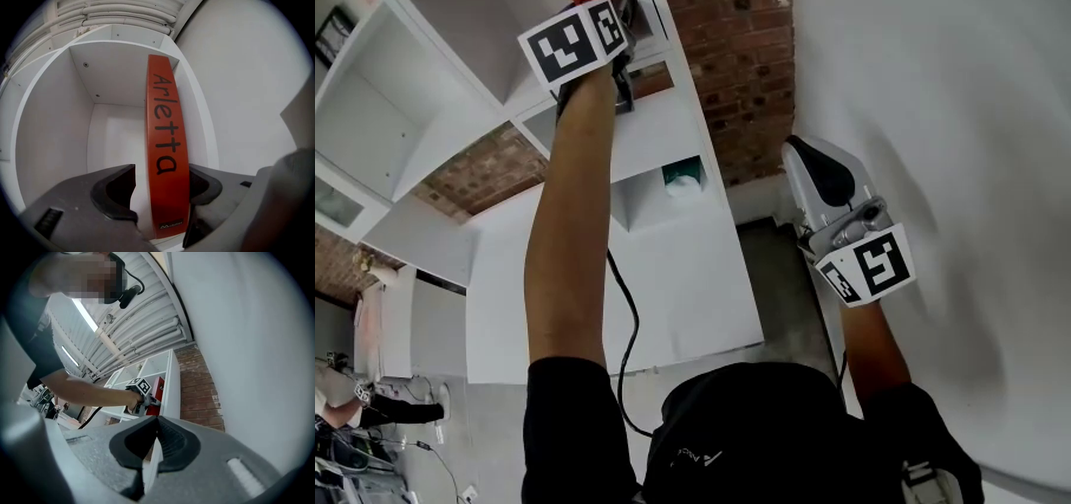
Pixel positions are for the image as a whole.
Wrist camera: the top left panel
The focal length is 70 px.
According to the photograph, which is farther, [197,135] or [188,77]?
[188,77]

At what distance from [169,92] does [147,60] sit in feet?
0.427

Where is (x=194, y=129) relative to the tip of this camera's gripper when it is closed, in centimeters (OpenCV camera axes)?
(5.1, -4.8, 0.1)

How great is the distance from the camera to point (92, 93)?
210mm

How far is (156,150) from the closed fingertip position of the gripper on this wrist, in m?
0.045

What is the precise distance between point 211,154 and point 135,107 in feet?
1.069

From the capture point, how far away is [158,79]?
100mm

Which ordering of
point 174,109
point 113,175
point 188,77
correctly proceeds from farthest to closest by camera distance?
point 188,77, point 174,109, point 113,175

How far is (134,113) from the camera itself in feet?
1.047

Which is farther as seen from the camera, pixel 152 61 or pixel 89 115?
pixel 89 115

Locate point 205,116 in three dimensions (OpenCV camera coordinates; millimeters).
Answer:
(75, -15, 106)

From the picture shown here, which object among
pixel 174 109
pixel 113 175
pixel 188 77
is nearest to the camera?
pixel 113 175

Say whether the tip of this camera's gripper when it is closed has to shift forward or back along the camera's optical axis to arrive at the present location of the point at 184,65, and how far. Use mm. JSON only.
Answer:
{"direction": "forward", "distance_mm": 29}

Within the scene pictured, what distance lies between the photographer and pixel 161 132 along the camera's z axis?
81mm

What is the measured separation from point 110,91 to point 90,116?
0.445ft

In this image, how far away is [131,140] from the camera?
284mm

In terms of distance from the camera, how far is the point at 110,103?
0.939ft

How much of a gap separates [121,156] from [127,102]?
0.729 feet

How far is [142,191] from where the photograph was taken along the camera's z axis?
0.238 metres

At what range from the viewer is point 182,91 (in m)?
0.139

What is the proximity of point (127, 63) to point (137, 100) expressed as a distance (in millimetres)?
154

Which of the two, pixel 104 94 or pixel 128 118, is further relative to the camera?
pixel 128 118

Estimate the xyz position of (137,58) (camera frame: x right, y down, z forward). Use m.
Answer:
(-0.048, -0.161, 0.138)

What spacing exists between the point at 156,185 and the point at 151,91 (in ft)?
0.366

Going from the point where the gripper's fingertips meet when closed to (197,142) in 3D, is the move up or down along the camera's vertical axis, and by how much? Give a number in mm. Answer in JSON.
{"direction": "up", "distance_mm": 27}

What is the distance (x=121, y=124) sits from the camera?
286 millimetres

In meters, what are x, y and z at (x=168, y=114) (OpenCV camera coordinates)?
(0.012, -0.013, 0.088)
